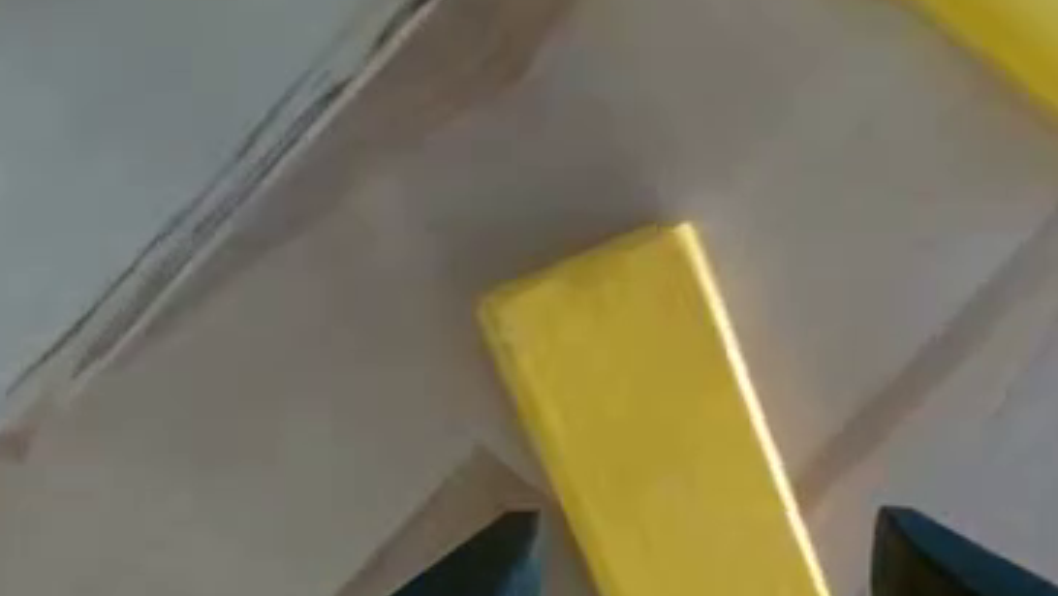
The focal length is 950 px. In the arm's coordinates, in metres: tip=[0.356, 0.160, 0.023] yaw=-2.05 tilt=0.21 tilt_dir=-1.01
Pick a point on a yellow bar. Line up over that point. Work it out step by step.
Yellow bar: at (655, 454)
Spot straight below the gripper: (695, 505)
Error right in the image ≈ -0.005 m
Error up in the image ≈ 0.008 m
Image right, in the arm's axes = (cos(yaw), sin(yaw)) = (cos(-2.05), sin(-2.05)) = (-0.461, -0.887)
Image up, in the arm's axes = (-sin(yaw), cos(yaw)) = (0.887, -0.461)
Move = error right × image right + error up × image up = -0.005 × (-0.461, -0.887) + 0.008 × (0.887, -0.461) = (0.009, 0.001) m
Goal = tip + move = (0.356, 0.160) + (0.009, 0.001) = (0.365, 0.161) m
Length of the move = √(0.009² + 0.001²) = 0.009 m
Lined up before moving (within 0.02 m)? 0.009 < 0.02, so yes
